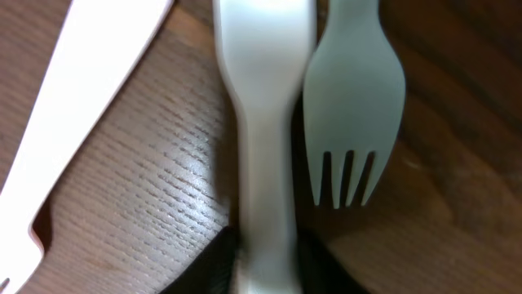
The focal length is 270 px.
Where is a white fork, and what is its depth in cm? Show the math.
Location: (354, 92)
Endpoints: (303, 104), (403, 104)
Size in the image = 403 - 303 = 100 px
Real size: about 2.5 cm
Depth = focal length * real size / size in the image = 270 * 2.5 / 100 = 6.8 cm
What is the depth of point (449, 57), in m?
0.073
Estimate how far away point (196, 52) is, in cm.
7.9
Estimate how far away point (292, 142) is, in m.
0.082
